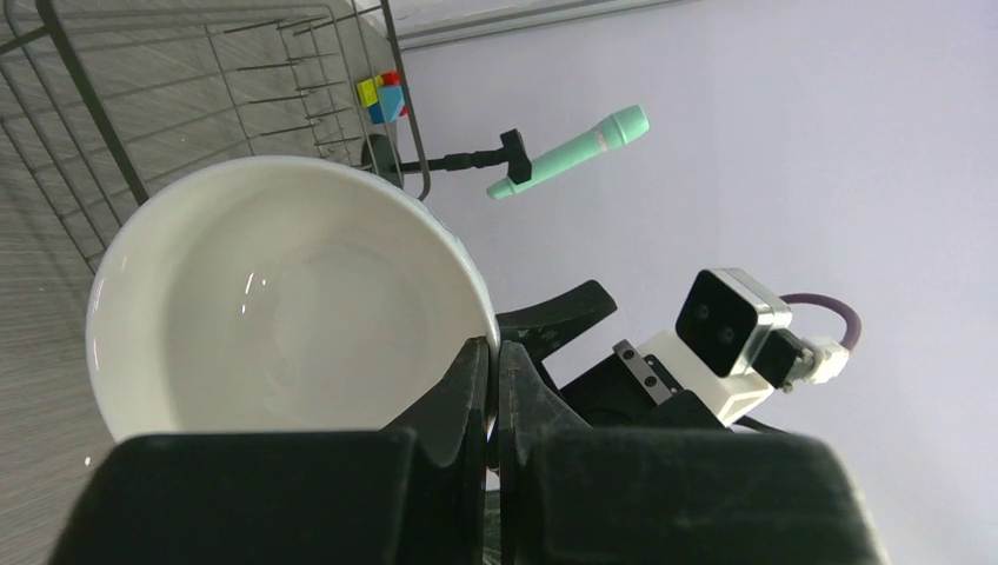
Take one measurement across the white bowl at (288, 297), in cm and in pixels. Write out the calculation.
True size ~ 10.7 cm
Opposite edges: (90, 303), (483, 284)
Apparent size = sqrt((483 - 90)**2 + (303 - 284)**2) = 393 px
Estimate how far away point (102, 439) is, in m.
0.356
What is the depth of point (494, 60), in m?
0.847
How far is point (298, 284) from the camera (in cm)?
16.9
